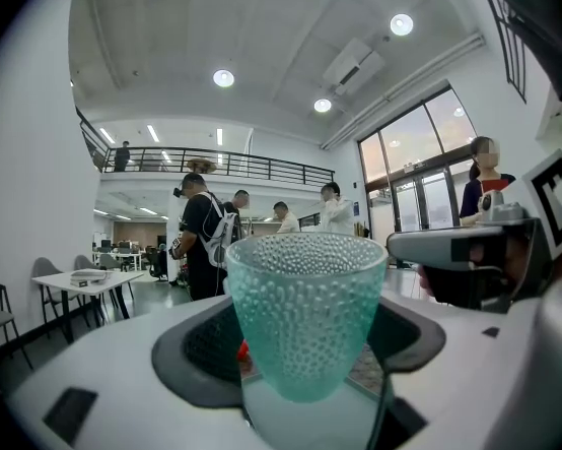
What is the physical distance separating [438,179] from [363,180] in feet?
8.062

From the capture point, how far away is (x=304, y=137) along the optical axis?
520.5 cm

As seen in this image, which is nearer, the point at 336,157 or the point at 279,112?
the point at 279,112

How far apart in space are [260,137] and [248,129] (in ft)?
3.354

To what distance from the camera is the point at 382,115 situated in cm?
335.0

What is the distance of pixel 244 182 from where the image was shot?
13.581 feet

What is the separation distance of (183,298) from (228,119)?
16.364 feet

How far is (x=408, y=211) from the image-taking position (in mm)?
3310

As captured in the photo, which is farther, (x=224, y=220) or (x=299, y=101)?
(x=299, y=101)

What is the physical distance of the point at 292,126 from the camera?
4988 mm

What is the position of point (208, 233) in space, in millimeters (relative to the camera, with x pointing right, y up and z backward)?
(-507, -58, -1032)

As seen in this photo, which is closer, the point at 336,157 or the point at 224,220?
the point at 224,220

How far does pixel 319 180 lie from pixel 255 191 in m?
2.479

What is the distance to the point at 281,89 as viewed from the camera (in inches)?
155.74

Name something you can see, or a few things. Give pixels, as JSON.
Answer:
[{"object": "tray", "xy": [307, 440]}, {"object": "cup", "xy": [306, 308]}]

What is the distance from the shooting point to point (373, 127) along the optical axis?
3.987 metres

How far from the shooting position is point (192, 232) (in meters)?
0.979

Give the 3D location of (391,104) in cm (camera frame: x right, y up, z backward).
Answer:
(310.0, 354.9, -302.6)
